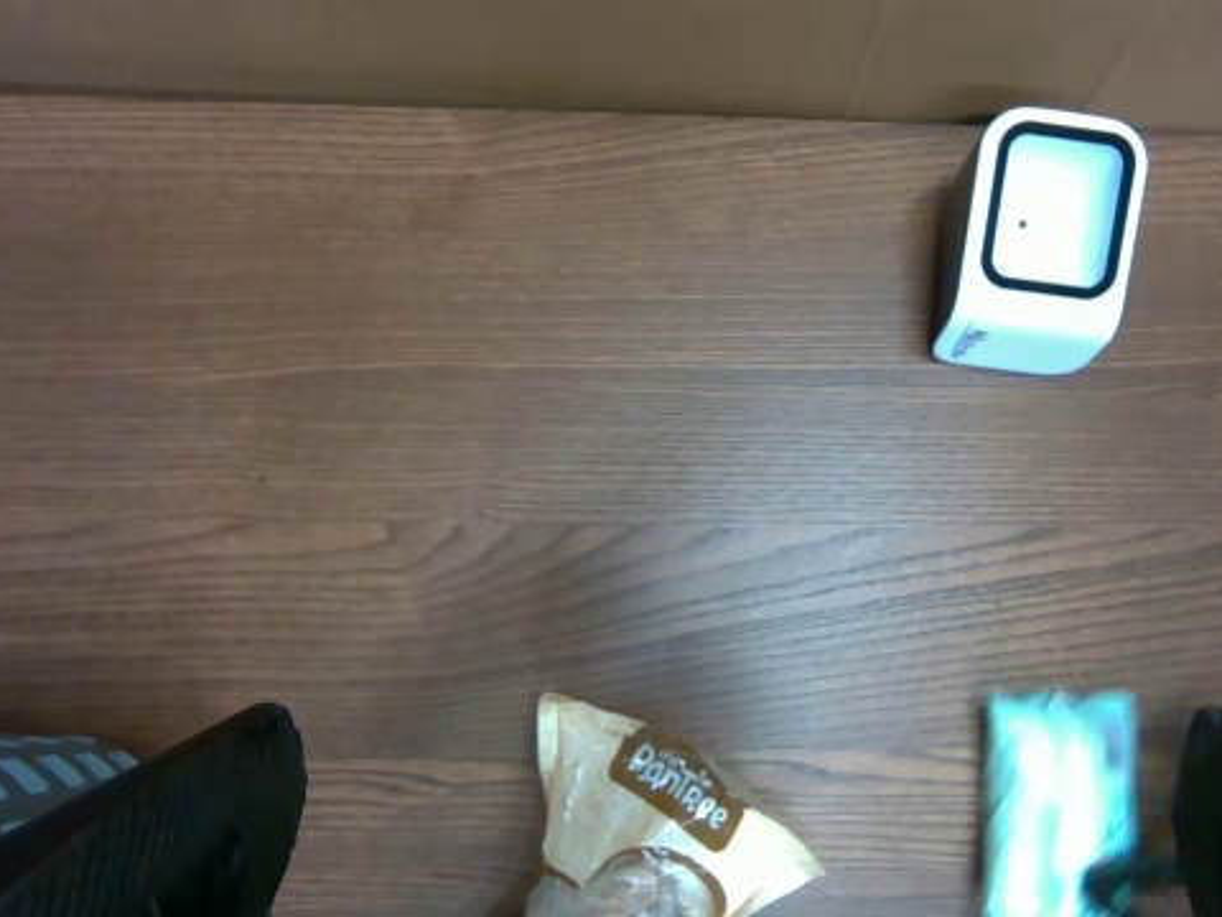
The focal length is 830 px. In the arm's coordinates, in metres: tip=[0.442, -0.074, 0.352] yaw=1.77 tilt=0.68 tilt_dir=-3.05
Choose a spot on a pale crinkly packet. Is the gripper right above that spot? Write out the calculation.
Pale crinkly packet: pixel (663, 849)
Going straight down, the gripper lands at: (664, 669)
Gap right in the picture ≈ 0.000 m
Gap up in the picture ≈ -0.080 m
Picture right, in the arm's axes = (cos(yaw), sin(yaw)) = (cos(1.77), sin(1.77)) = (-0.198, 0.980)
Picture up, in the arm's axes = (-sin(yaw), cos(yaw)) = (-0.980, -0.198)
Move = gap right × picture right + gap up × picture up = 0.000 × (-0.198, 0.980) + (-0.080) × (-0.980, -0.198) = (0.078, 0.016) m
New position = tip + move = (0.442, -0.074) + (0.078, 0.016) = (0.520, -0.058) m
Length of the move = √(0.078² + 0.016²) = 0.080 m
Lined up (within 0.02 m)? 0.080 ≥ 0.02, so no
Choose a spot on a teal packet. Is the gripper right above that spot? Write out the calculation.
Teal packet: pixel (1060, 793)
Going straight down, the gripper lands at: (664, 669)
Gap right in the picture ≈ 0.213 m
Gap up in the picture ≈ -0.062 m
Picture right, in the arm's axes = (cos(yaw), sin(yaw)) = (cos(1.77), sin(1.77)) = (-0.198, 0.980)
Picture up, in the arm's axes = (-sin(yaw), cos(yaw)) = (-0.980, -0.198)
Move = gap right × picture right + gap up × picture up = 0.213 × (-0.198, 0.980) + (-0.062) × (-0.980, -0.198) = (0.019, 0.221) m
New position = tip + move = (0.442, -0.074) + (0.019, 0.221) = (0.461, 0.147) m
Length of the move = √(0.019² + 0.221²) = 0.222 m
Lined up (within 0.02 m)? 0.222 ≥ 0.02, so no
